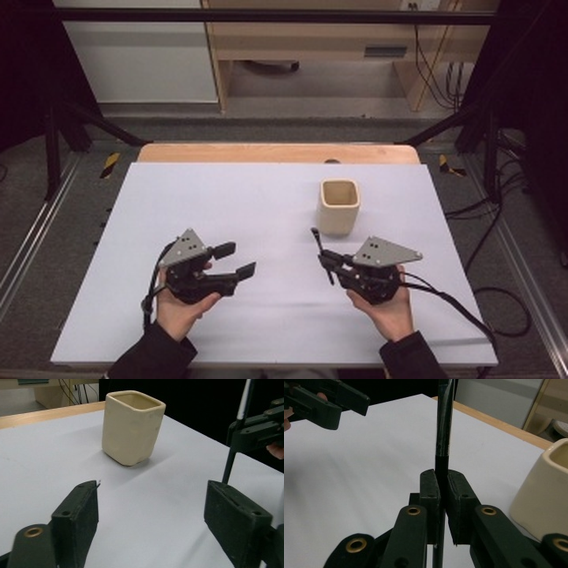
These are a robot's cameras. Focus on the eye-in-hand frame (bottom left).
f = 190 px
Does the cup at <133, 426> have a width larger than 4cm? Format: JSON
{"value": true}
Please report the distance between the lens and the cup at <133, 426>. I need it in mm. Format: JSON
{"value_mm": 290}
